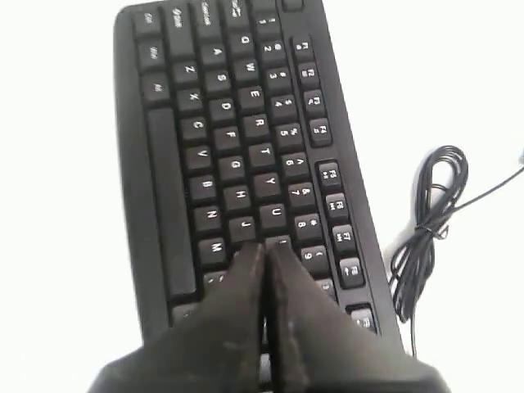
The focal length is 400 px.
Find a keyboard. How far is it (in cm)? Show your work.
Pixel: (239, 155)
Opposite edges: (123, 194), (357, 165)
Apparent size = sqrt((357 - 123)^2 + (194 - 165)^2) = 236 px
Actual size: about 14.4 cm
Depth = focal length * actual size / apparent size = 400 * 14.4 / 236 = 24.4 cm
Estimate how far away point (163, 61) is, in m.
0.260
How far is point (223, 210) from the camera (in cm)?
24.0
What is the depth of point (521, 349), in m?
0.233
